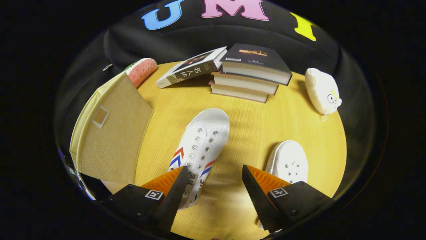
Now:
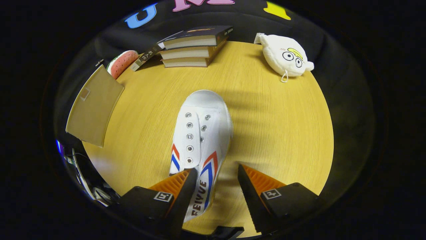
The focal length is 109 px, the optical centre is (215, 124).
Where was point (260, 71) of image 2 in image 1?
[306, 108]
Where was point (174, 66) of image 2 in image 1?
[225, 94]
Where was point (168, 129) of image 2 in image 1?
hidden
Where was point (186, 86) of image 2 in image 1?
[254, 126]
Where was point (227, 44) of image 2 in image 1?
hidden
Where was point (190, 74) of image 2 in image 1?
[251, 109]
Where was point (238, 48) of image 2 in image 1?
hidden
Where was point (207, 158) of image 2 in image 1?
moved
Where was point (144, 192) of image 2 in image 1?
on the gripper
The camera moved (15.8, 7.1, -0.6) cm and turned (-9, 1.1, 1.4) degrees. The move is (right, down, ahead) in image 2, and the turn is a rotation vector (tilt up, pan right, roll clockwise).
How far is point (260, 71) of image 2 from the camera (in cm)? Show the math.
Same point in image 1: (306, 108)
Lens distortion: too large to triangulate
Estimated depth: about 25.6 cm
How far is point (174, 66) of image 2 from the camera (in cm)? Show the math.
Same point in image 1: (225, 94)
Lens distortion: too large to triangulate
Estimated depth: about 29.4 cm
